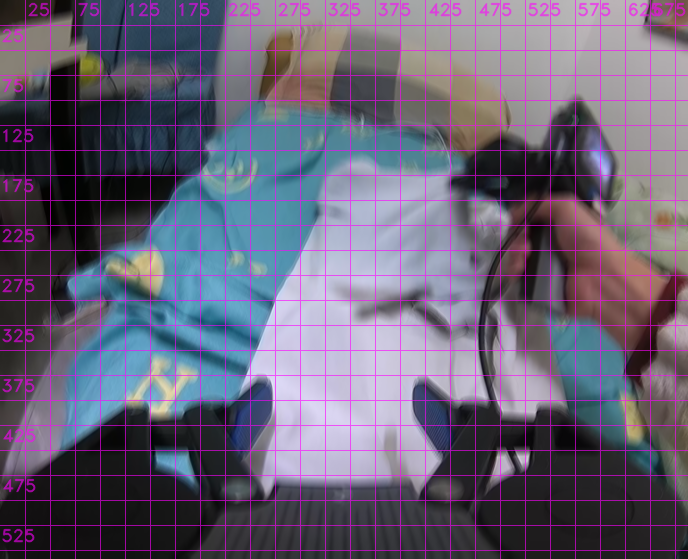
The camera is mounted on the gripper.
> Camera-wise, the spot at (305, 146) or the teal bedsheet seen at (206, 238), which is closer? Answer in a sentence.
That's the teal bedsheet seen at (206, 238).
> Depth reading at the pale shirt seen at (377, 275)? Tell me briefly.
About 31.2 centimetres.
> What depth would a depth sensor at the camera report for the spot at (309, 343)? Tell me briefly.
About 24.1 centimetres.
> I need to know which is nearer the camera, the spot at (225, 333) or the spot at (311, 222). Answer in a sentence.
The spot at (225, 333) is the nearer one.
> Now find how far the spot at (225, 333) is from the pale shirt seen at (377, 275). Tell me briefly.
Roughly 13.9 centimetres in a straight line.
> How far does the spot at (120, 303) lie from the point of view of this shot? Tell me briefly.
Maybe 26.1 centimetres.
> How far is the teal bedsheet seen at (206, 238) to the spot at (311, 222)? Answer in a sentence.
It's about 12.5 centimetres.
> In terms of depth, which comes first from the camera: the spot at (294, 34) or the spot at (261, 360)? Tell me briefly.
Going with the spot at (261, 360).
